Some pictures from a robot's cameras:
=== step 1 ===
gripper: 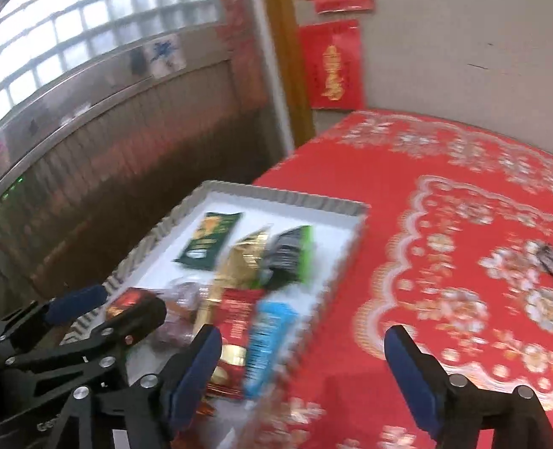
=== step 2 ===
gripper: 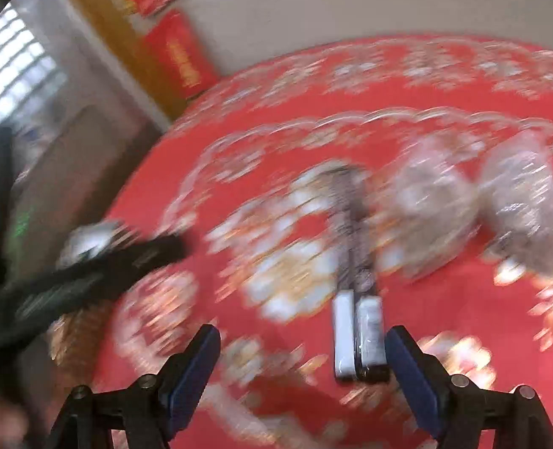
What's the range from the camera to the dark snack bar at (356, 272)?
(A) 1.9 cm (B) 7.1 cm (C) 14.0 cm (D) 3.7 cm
(C)
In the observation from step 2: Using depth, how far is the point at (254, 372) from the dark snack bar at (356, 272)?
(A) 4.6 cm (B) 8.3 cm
(B)
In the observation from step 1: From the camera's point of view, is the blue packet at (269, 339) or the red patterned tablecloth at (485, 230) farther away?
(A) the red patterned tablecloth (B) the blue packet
(A)
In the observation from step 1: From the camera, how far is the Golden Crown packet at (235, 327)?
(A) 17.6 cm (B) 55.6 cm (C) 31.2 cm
(A)
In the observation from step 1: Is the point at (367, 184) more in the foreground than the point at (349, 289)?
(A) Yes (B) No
(B)
